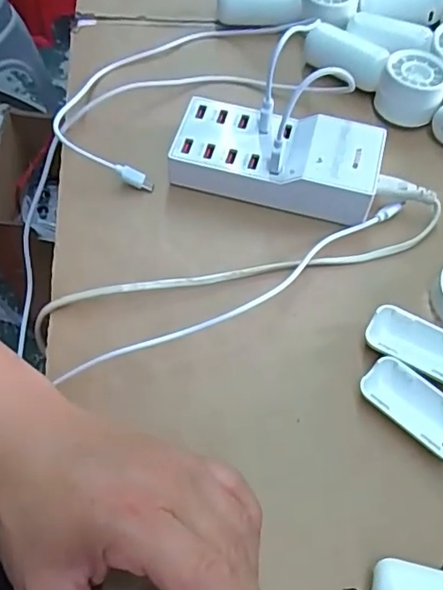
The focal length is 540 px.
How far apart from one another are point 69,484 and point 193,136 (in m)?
0.239

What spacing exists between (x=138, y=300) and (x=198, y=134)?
0.123 m

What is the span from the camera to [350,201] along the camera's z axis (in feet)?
1.140

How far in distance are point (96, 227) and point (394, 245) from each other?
0.200 metres

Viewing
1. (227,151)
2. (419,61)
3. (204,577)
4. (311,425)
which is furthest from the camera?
(419,61)

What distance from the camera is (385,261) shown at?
35.2 centimetres

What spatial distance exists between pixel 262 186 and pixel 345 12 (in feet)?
0.592

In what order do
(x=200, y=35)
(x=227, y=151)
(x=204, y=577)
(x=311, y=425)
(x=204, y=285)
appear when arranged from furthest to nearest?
1. (x=200, y=35)
2. (x=227, y=151)
3. (x=204, y=285)
4. (x=311, y=425)
5. (x=204, y=577)

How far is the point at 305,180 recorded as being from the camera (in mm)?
348

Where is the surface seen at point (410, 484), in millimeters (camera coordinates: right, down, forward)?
(103, 104, 283)

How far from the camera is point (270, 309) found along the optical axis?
333 millimetres

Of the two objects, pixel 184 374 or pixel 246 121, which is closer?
pixel 184 374

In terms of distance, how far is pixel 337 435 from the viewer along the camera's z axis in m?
0.297

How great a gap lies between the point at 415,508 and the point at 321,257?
0.523ft

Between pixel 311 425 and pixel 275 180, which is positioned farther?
pixel 275 180

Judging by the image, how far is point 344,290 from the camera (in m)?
0.338

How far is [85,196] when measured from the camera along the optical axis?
37.8 cm

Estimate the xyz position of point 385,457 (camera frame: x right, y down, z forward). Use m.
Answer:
(0.091, 0.090, 0.290)

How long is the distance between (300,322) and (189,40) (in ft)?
0.860

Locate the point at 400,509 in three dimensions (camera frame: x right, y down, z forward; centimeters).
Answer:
(9.6, 11.5, 27.6)

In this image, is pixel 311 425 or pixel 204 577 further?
pixel 311 425

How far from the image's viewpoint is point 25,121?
0.906 m

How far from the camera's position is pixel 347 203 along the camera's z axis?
0.349 m
